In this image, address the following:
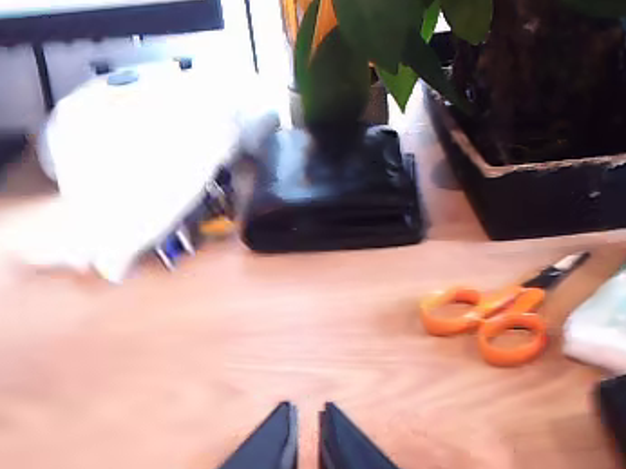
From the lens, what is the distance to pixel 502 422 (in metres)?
0.296

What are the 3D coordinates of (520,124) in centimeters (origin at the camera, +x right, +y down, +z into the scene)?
(11.2, -6.0, 45.2)

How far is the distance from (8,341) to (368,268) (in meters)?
0.172

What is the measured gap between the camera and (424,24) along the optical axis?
1.382ft

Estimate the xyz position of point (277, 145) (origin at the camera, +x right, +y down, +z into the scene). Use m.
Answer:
(-0.020, -0.051, 0.472)

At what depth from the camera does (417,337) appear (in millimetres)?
346

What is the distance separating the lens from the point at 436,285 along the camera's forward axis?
378mm

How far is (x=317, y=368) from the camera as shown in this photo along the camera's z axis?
0.336m

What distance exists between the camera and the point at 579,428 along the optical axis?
0.291 meters

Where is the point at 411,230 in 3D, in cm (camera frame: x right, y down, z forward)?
(4.9, -0.2, 40.9)

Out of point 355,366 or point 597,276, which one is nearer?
point 355,366

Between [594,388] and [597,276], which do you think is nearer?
[594,388]

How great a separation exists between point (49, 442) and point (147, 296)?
9.9 centimetres

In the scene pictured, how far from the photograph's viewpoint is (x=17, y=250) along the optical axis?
0.452 m

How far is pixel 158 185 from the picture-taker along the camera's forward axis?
42.9 cm

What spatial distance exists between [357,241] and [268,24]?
293 mm

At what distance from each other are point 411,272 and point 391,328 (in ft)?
0.149

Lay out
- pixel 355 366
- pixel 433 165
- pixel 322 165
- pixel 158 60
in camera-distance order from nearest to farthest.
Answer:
pixel 355 366 < pixel 322 165 < pixel 433 165 < pixel 158 60

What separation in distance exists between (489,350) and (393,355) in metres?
0.039

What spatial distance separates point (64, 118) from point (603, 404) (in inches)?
13.18

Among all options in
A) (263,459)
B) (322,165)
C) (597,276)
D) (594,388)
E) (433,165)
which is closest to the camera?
(263,459)

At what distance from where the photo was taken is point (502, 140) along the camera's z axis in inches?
17.56
